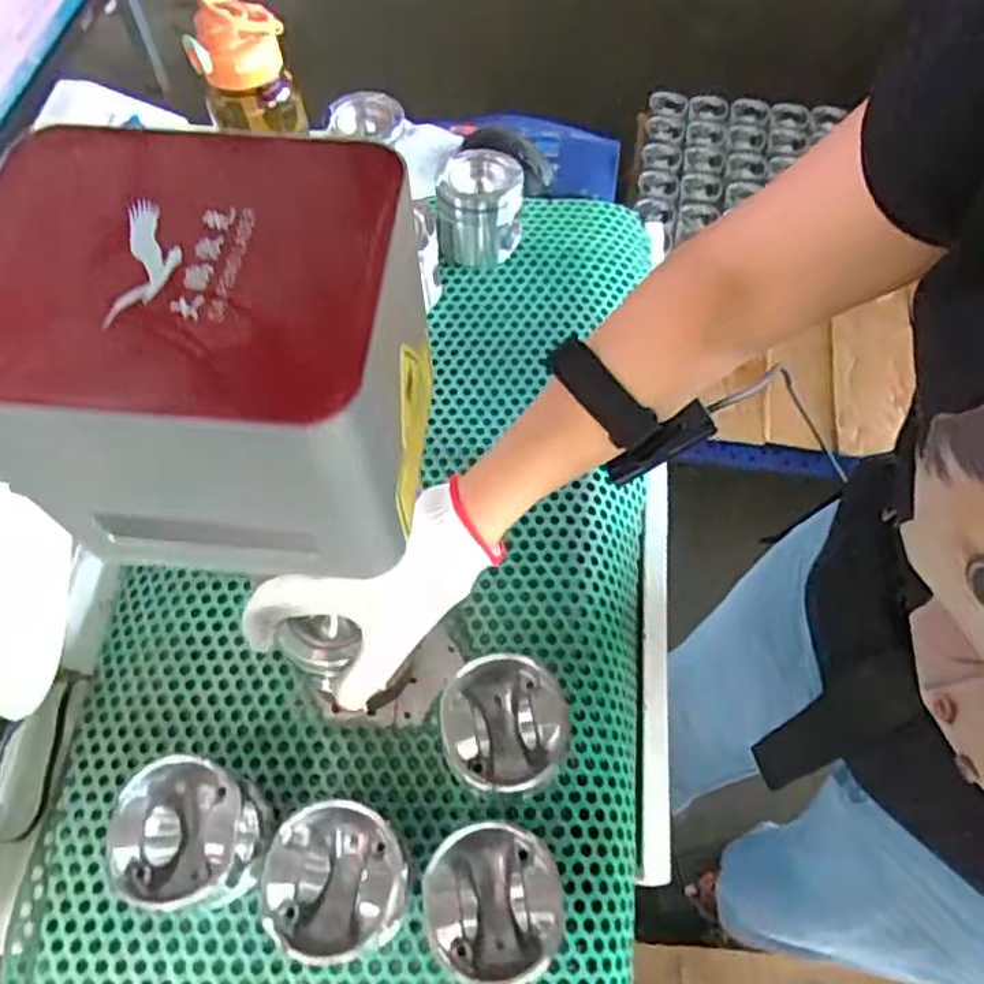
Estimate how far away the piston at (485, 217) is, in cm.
73.1
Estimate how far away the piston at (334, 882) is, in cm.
45.6
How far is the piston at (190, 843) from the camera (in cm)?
47.5
